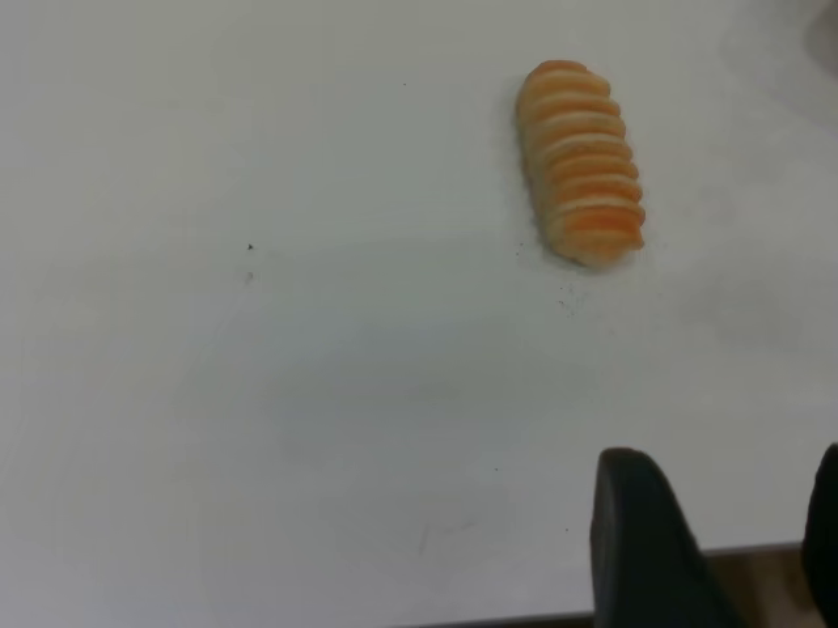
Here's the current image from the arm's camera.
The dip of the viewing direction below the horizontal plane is 63 degrees.
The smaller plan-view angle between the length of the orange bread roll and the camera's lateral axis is 82 degrees.
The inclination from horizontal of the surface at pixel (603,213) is 18 degrees.
